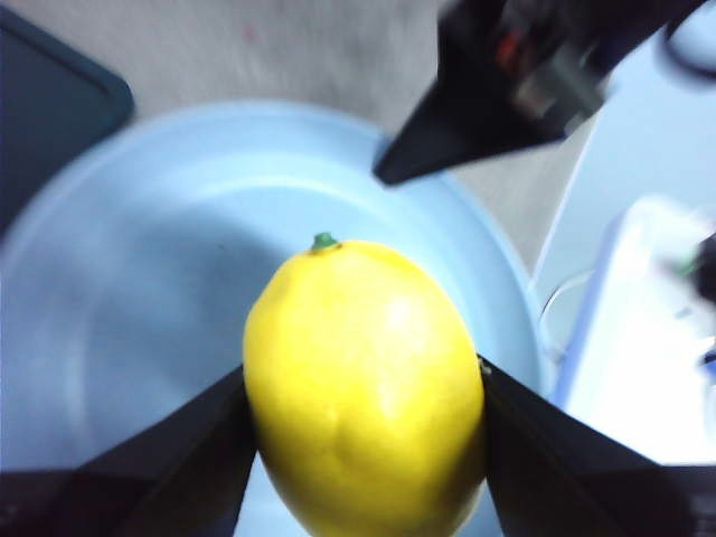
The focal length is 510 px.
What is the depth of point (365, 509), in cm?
9.5
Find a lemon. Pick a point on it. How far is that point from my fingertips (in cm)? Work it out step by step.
Where the fingertips would meet: pixel (366, 371), depth: about 13.3 cm
Lemon: pixel (364, 385), depth: about 9.2 cm
Ahead = object depth - fingertip depth = 9.2 - 13.3 = -4.1 cm
Right of the fingertips: about 0.0 cm
Down from the fingertips: about -0.6 cm
Straight-line distance = sqrt(ahead^2 + right^2 + down^2) = sqrt((-4.1)^2 + 0.0^2 + (-0.6)^2) = 4.1 cm
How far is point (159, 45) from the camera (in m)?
0.344
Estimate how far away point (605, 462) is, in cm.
8.0
